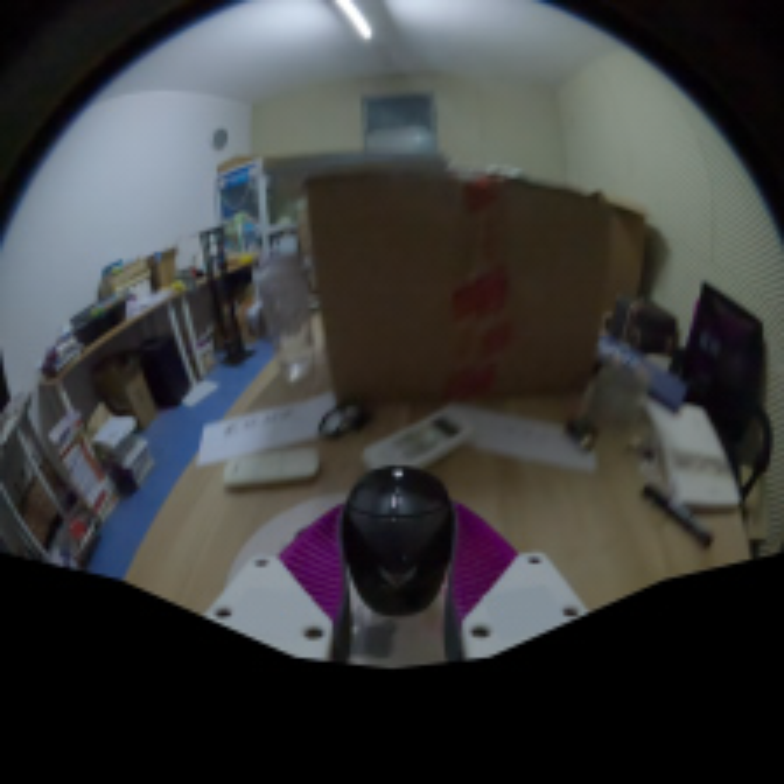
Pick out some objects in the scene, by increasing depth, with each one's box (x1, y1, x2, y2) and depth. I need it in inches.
- white remote control: [224, 448, 318, 490], 13.3 in
- cardboard box: [308, 172, 620, 402], 13.7 in
- white remote control: [364, 413, 472, 469], 13.9 in
- white paper sheet: [444, 406, 595, 472], 14.1 in
- white paper sheet: [200, 392, 336, 466], 16.5 in
- clear plastic bottle: [256, 238, 315, 382], 17.1 in
- cardboard box: [147, 248, 178, 290], 66.9 in

